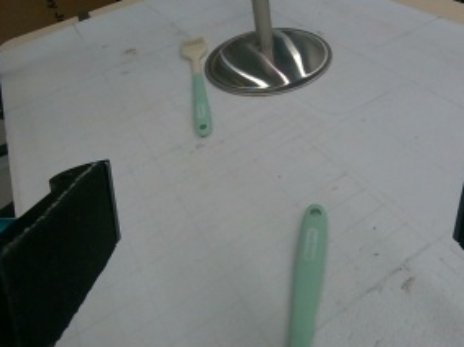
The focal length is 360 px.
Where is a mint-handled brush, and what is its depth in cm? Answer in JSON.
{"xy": [309, 269], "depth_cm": 21.9}
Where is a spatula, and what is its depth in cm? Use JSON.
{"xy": [195, 46], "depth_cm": 45.5}
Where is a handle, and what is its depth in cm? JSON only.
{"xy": [202, 113], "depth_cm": 34.9}
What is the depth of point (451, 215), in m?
0.237
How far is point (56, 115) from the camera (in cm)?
39.7
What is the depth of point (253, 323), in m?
0.206
